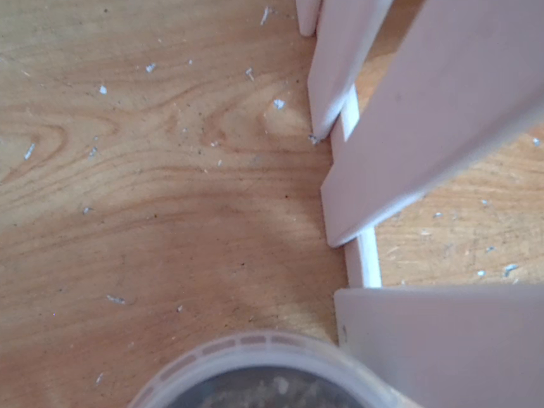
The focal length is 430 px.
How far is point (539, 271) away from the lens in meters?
0.151

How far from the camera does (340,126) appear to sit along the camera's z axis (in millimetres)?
145

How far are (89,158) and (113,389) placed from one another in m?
0.076

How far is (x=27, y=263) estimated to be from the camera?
0.145 metres

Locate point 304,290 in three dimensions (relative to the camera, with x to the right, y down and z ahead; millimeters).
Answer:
(12, 29, 146)

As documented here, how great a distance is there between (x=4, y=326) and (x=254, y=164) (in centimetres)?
10.2

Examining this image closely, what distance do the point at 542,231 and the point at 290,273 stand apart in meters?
0.091

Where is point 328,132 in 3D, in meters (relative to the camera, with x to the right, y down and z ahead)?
(0.019, -0.022, 0.152)

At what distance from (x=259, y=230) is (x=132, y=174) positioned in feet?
0.161

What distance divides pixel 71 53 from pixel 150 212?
0.204 ft

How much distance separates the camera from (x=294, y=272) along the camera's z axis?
0.147 meters

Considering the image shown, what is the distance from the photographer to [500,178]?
157mm

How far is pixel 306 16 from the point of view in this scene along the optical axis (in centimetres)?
15.7

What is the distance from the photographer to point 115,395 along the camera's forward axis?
0.138 metres

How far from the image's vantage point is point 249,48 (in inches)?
6.40

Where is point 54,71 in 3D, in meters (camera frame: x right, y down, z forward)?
(-0.079, -0.044, 0.159)

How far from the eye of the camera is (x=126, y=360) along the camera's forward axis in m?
0.140

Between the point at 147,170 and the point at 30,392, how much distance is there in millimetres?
82
